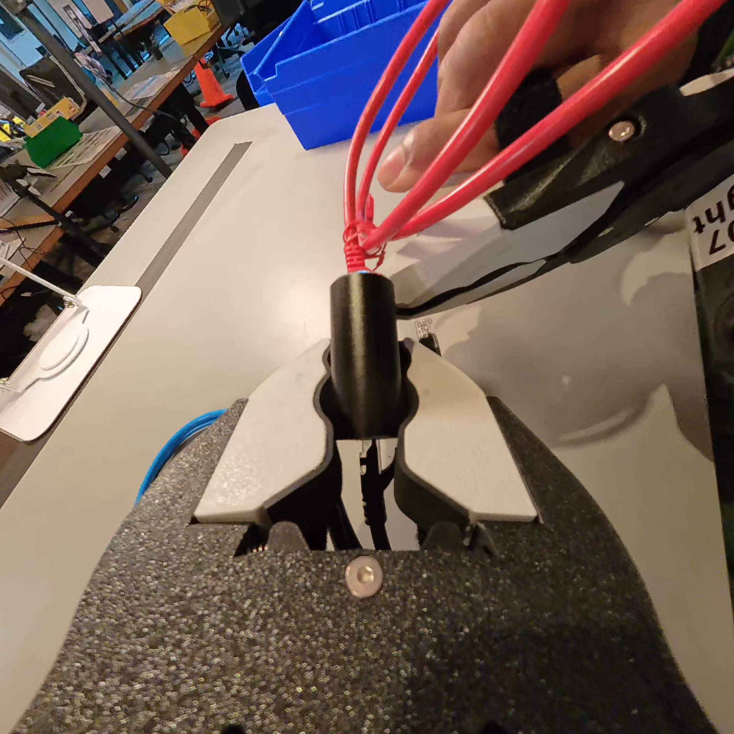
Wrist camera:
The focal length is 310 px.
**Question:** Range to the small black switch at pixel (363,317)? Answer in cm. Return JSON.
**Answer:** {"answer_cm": 9.3}

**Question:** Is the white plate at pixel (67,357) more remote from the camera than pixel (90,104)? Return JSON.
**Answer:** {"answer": false}

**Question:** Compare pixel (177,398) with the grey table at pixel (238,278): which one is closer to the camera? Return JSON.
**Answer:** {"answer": "pixel (177,398)"}

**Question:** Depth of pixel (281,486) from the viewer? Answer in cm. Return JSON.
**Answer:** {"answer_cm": 6.8}

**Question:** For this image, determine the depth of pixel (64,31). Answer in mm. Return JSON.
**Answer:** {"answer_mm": 4118}

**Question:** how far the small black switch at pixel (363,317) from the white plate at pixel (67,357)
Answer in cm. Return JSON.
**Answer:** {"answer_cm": 50.3}

